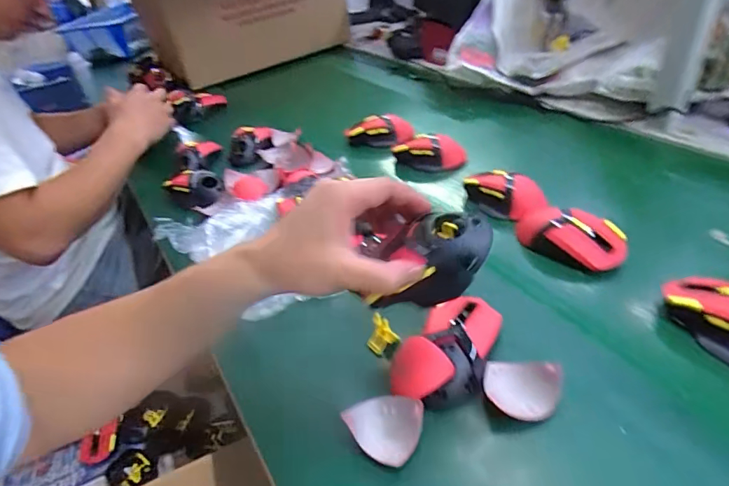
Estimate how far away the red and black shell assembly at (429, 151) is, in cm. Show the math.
Edge pixels: (392, 153), (466, 153)
True size ~ 11.9 cm
Size in pixels = 466 - 392 = 74 px
Focal length ~ 440 px
Depth = focal length * true size / size in pixels = 440 * 11.9 / 74 = 70.8 cm
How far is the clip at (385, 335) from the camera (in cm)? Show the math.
Edge pixels: (372, 320), (400, 340)
True size ~ 3.4 cm
Size in pixels = sqrt((400 - 372)**2 + (340 - 320)**2) = 34 px
Depth = focal length * true size / size in pixels = 440 * 3.4 / 34 = 44.0 cm
